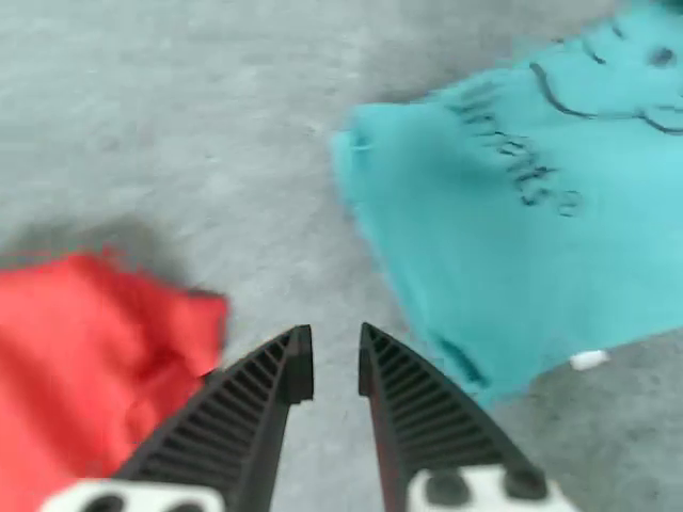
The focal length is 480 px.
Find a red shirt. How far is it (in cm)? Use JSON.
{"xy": [76, 351], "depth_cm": 20.4}
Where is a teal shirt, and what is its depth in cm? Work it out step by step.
Pixel: (512, 213)
Edges: (500, 68), (609, 347)
Apparent span = √((609 - 500)² + (347 - 68)²) = 300 px
Real span ≈ 14.6 cm
Depth = focal length · real span / apparent span = 480 · 14.6 / 300 = 23.4 cm
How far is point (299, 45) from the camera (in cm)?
25.8
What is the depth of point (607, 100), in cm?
23.5
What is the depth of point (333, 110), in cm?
25.3
